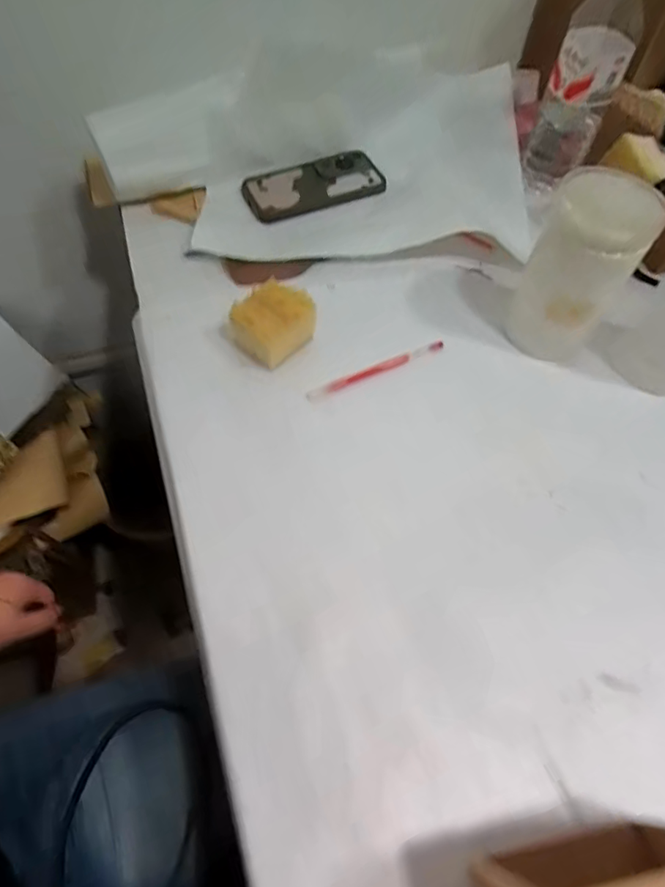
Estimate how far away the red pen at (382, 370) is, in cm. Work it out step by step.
Edge pixels: (307, 398), (443, 343)
Real span parallel to the image plane ≈ 13.8 cm
Span in the image = √((443 - 307)² + (398 - 343)²) = 147 px
Focal length ≈ 520 px
Depth = focal length × real span / span in the image = 520 × 13.8 / 147 = 48.8 cm
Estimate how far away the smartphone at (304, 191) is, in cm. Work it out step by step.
Edge pixels: (246, 204), (378, 169)
Real span parallel to the image plane ≈ 16.4 cm
Span in the image = √((378 - 246)² + (204 - 169)²) = 137 px
Depth = focal length × real span / span in the image = 520 × 16.4 / 137 = 62.2 cm
